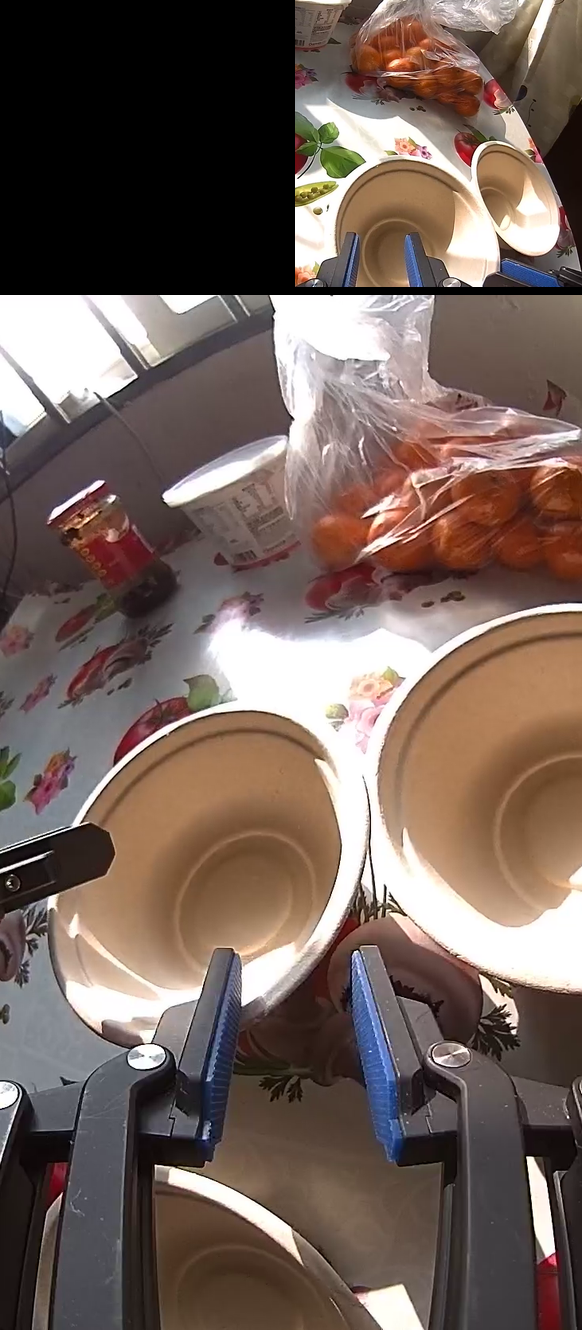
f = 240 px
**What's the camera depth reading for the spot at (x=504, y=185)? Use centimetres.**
28.4 cm or so.

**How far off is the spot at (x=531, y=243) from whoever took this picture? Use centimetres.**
22.2 cm or so.

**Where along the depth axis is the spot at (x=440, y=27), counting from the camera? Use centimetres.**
Maybe 32.3 cm.

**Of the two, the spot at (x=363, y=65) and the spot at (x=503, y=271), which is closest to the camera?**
That's the spot at (x=503, y=271).

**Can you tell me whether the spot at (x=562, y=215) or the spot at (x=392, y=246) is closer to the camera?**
Closer: the spot at (x=392, y=246)

